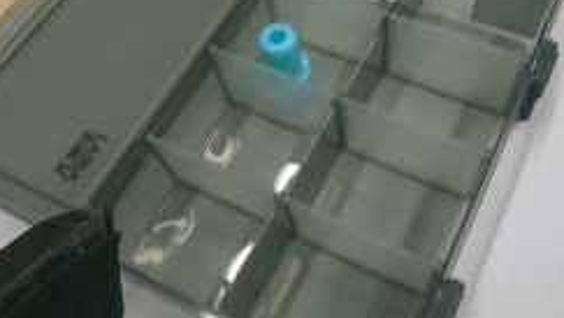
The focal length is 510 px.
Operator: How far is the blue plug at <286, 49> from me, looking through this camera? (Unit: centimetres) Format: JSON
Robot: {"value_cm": 22.7}
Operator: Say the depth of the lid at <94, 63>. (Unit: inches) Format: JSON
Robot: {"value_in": 11.3}
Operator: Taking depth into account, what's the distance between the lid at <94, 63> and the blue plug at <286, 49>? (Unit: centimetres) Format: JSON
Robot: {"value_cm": 12.0}
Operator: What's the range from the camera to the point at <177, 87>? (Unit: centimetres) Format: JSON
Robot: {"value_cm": 22.4}
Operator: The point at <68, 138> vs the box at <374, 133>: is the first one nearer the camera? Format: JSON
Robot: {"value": false}
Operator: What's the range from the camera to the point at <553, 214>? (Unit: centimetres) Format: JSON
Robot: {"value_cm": 21.3}
